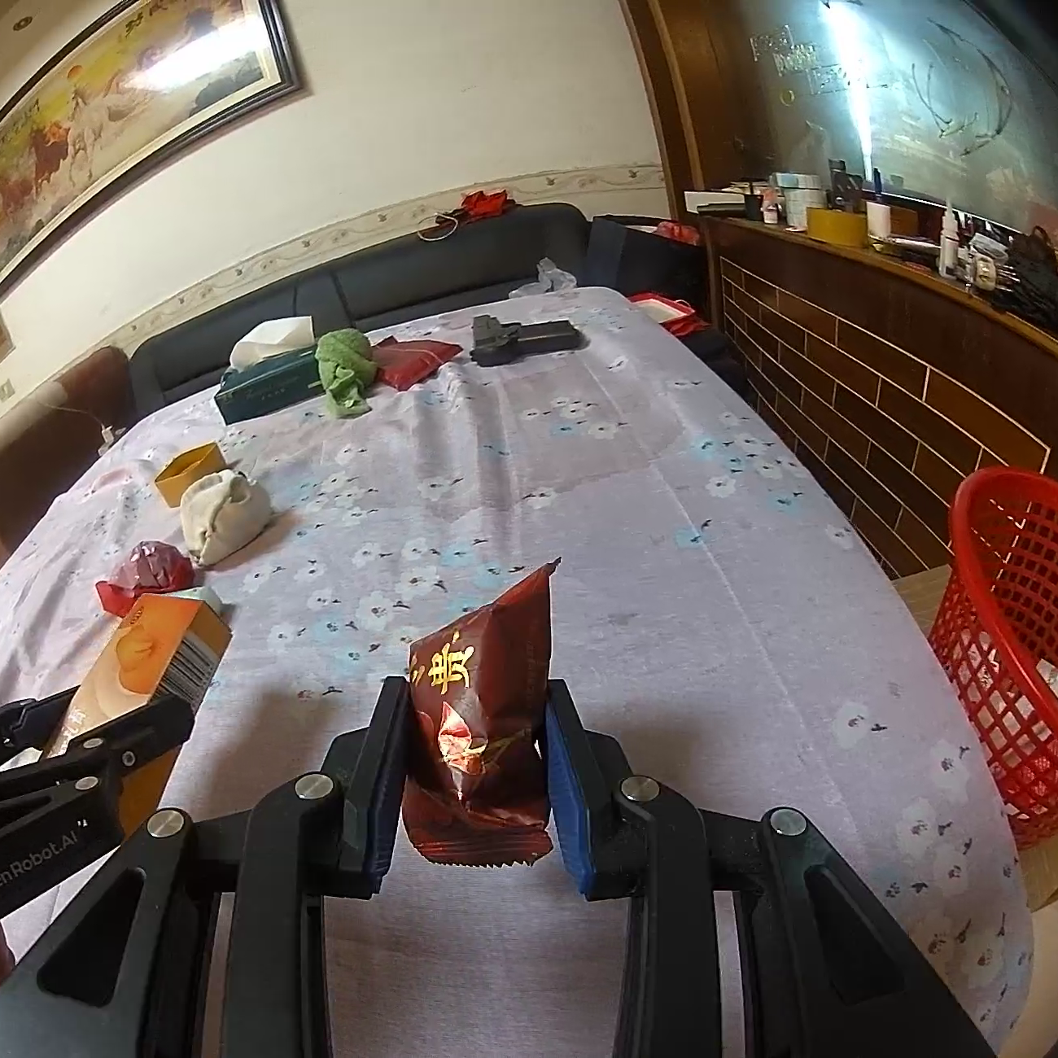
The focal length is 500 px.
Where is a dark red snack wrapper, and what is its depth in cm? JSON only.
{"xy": [480, 724], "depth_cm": 10.0}
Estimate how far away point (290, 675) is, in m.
0.233
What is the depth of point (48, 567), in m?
0.417
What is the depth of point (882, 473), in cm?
54.5
